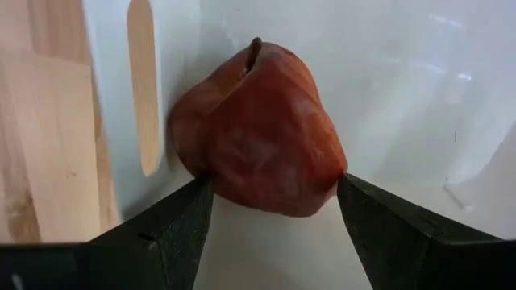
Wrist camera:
**Question:** Could you estimate how far the spot at pixel (x=262, y=133) is from the fingertips of the gripper?
**Answer:** The gap is 0.024 m.

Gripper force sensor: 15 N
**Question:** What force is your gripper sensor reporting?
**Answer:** 15 N

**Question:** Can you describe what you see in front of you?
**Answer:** I see a shiny, dark red, lumpy object resting on a pale, glossy surface, with my two black gripper fingers reaching in from the bottom. On the left there is a slim wooden-looking piece, and beyond it a light wood-toned surface.

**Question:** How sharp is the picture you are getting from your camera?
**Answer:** The picture is rather soft and slightly blurry, with little fine detail.

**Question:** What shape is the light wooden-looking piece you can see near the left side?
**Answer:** Long and narrow with a rounded end

